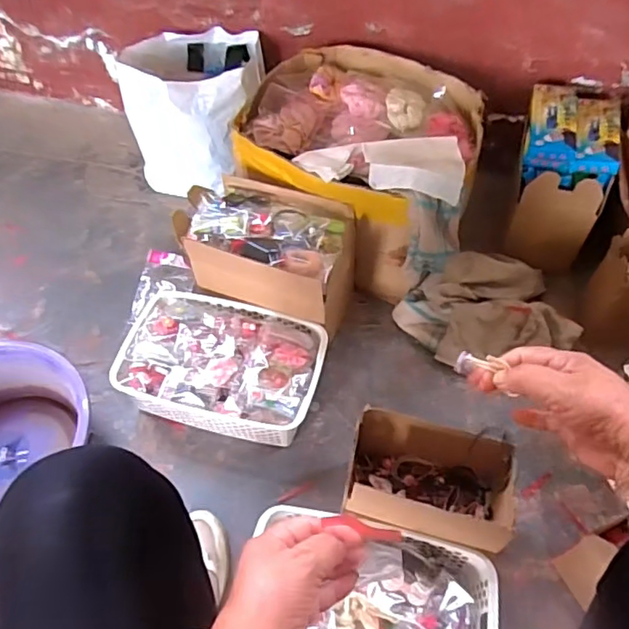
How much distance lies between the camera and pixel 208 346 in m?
0.855

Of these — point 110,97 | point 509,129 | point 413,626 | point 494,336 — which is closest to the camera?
point 413,626

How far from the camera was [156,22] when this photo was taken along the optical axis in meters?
1.130

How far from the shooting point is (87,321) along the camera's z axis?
1004mm

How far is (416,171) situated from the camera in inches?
31.64

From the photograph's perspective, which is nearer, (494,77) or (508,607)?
(508,607)

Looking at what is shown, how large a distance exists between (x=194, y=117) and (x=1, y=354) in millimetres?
518

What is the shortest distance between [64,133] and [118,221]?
31.4cm

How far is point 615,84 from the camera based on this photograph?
102.0cm

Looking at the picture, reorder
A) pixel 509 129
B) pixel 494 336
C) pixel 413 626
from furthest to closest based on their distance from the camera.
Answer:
1. pixel 509 129
2. pixel 494 336
3. pixel 413 626

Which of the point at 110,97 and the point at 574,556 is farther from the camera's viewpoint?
the point at 110,97

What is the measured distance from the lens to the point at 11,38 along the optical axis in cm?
125.4

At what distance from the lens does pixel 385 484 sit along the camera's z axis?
77.6 centimetres

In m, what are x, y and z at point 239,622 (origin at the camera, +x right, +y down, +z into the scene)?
(-0.043, 0.177, 0.322)

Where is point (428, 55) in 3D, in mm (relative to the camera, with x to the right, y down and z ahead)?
(214, -488, 1057)

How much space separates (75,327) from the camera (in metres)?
0.996

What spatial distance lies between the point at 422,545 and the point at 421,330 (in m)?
0.385

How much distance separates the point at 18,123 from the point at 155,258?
23.11 inches

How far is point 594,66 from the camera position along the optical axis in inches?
39.70

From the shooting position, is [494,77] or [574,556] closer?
[574,556]

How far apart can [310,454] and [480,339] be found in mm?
338

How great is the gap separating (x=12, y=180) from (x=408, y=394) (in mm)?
955

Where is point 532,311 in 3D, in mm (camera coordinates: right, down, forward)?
(359, -4, 925)
